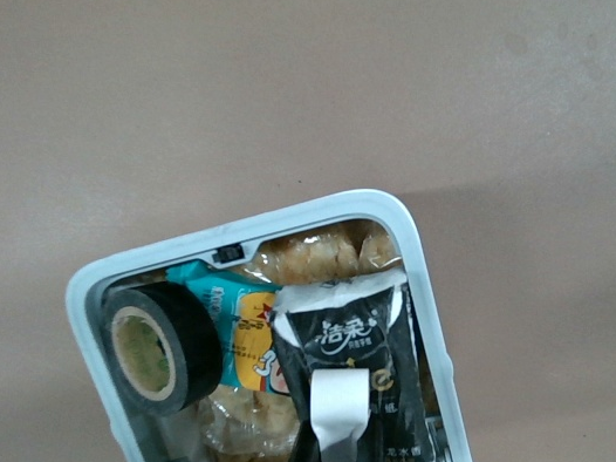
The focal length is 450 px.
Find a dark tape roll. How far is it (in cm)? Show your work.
Location: (163, 341)
Endpoints: (153, 283), (174, 412)
Size in pixels = sqrt((174 - 153)^2 + (412 - 283)^2) = 131 px
Actual size: about 5.2 cm
Distance from the camera = focal length * actual size / size in pixels = 450 * 5.2 / 131 = 17.9 cm
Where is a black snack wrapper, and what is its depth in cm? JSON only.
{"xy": [346, 324], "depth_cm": 16.1}
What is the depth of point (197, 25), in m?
0.273
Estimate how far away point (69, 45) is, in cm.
28.2
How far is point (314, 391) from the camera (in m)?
0.151
